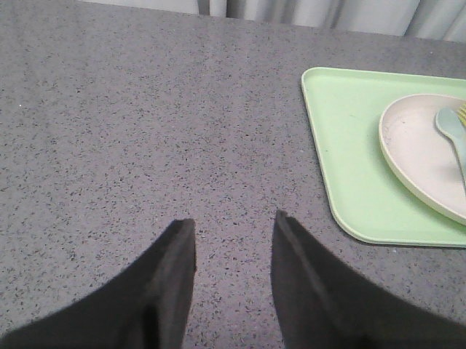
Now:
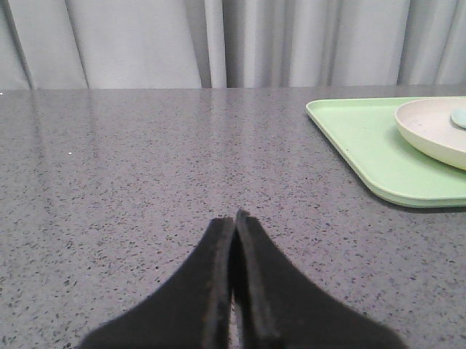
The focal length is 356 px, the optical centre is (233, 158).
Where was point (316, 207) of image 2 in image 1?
hidden
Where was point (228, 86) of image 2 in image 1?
[228, 14]
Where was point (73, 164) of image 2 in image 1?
[68, 140]
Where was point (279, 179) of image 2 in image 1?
[259, 186]
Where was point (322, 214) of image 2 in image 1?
hidden
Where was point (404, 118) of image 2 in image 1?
[390, 115]
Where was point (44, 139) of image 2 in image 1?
[34, 94]
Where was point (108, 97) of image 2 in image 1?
[97, 21]
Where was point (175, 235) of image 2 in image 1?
hidden
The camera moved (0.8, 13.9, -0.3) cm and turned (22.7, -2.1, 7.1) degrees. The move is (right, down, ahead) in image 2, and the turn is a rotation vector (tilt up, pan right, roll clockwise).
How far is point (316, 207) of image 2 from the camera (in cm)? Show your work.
Match in image 1: hidden, so can't triangulate
Estimated depth ≈ 27.8 cm
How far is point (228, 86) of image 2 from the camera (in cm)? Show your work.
Match in image 1: (228, 14)
Lens distortion: small
With the camera's turn undone = (228, 14) rotated by (-22.7, 2.1, -7.1) degrees = (233, 163)
Parallax in y = 163 − 86 = 77 px
Pixels from centre = 163 − 158 = 5 px
Depth = (focal length × move down − pixels from centre × move ahead) ÷ parallax = (356 × 13.9 − 5 × (-0.3)) ÷ 77 = (4948.4 − (-1.5)) ÷ 77 = 4949.9 ÷ 77 = 64.3 cm
